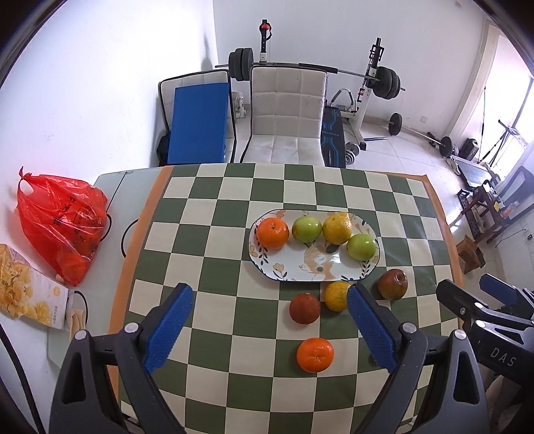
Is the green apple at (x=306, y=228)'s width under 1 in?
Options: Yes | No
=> No
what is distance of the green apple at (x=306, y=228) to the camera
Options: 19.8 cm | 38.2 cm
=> 38.2 cm
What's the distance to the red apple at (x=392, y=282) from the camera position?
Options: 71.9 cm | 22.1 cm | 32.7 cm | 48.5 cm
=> 32.7 cm
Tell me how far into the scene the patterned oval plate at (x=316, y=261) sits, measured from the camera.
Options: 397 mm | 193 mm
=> 397 mm
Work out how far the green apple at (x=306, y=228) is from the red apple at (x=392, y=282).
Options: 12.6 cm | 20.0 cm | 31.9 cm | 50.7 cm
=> 20.0 cm
